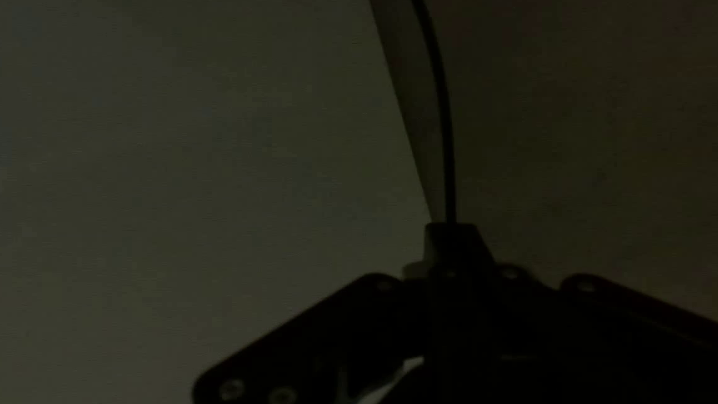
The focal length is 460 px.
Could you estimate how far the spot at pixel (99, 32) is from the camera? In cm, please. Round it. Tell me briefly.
18 cm, roughly.
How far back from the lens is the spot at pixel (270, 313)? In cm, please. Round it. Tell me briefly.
The camera is 26 cm from the spot at pixel (270, 313).
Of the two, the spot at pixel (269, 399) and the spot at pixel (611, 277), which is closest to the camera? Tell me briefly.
Looks like the spot at pixel (269, 399).
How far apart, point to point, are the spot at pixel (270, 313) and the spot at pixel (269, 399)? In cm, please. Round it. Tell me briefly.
18 cm
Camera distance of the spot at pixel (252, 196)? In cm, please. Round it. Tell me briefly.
That's 22 cm.
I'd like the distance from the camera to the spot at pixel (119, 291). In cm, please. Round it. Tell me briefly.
The camera is 25 cm from the spot at pixel (119, 291).
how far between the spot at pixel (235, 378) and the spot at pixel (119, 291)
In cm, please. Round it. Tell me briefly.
20 cm
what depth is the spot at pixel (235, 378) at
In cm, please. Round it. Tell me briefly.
The camera is 9 cm from the spot at pixel (235, 378).
